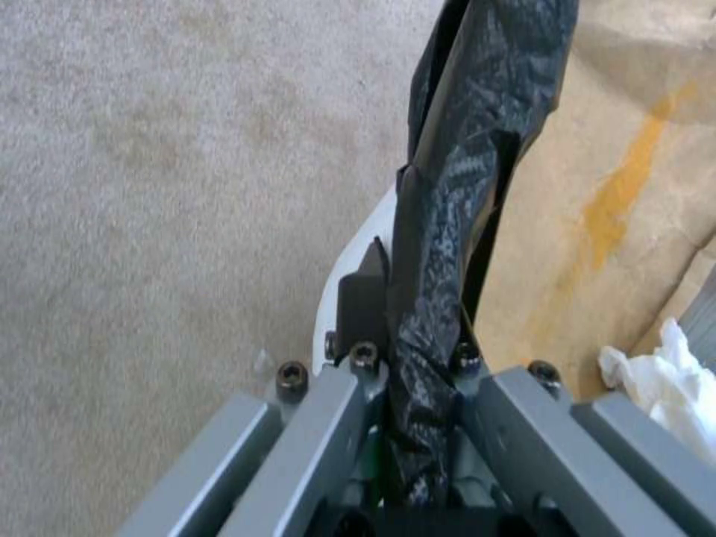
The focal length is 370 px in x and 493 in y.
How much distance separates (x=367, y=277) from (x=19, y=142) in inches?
17.09

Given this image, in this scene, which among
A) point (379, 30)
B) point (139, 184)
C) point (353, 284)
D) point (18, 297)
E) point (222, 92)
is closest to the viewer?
point (353, 284)

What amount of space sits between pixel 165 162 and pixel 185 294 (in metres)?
0.12

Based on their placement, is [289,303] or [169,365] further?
[289,303]

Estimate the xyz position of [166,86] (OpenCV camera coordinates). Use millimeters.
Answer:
(-234, -165, 444)

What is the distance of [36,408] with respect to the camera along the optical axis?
0.32 m

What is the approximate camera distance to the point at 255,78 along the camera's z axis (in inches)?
19.54

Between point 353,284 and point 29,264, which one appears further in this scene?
point 29,264

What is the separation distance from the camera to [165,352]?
365 millimetres

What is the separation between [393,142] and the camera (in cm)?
56.0

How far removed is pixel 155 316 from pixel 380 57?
452 millimetres

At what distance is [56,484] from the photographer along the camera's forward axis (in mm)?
307

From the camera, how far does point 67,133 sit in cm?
38.6

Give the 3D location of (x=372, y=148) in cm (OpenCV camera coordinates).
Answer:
(2.3, -13.2, 54.2)

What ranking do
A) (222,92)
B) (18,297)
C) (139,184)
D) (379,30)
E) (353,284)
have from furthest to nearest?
(379,30), (222,92), (139,184), (18,297), (353,284)

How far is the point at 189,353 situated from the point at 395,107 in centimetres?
40.8

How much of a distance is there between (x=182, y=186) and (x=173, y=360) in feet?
0.49

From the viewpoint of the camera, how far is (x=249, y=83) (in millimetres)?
491

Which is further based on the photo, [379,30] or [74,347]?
[379,30]

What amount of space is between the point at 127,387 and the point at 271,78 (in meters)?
0.34

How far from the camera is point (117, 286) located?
1.197ft

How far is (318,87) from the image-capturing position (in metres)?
0.54

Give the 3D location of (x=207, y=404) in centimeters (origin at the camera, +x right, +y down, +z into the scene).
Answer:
(-15.2, 10.5, 36.7)
